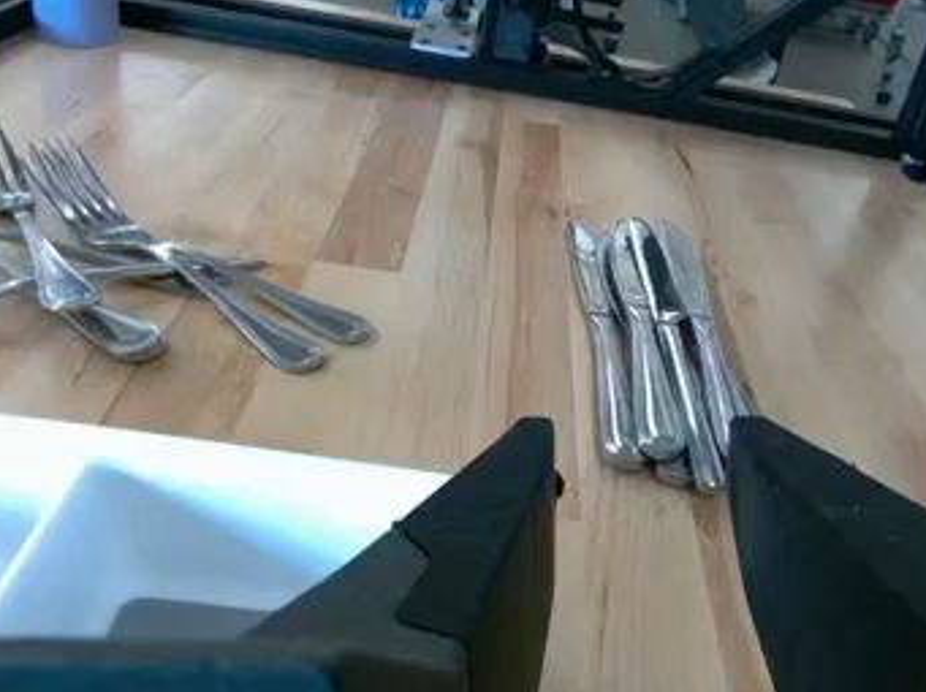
**hmm, the knives at (650, 335)... left of my hand or right?**
The knives at (650, 335)? right.

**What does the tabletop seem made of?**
Light-coloured wood

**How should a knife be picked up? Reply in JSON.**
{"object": "knife", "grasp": "close the jaws across the handle", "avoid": "the blade", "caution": "lift slowly so neighbouring pieces don't slide"}

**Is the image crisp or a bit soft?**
A bit soft and blurry

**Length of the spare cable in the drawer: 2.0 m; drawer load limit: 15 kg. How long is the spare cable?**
2.0 m

**tcp to the knives at (650, 335) along the approach axis, how far
Use cm.**
Roughly 30.8 centimetres.

**Ignoring left-right and up-down, how far ahead of the fingers along the gripper's pointing direction is the forks at (50, 251) in cm?**
Still 30.0 centimetres.

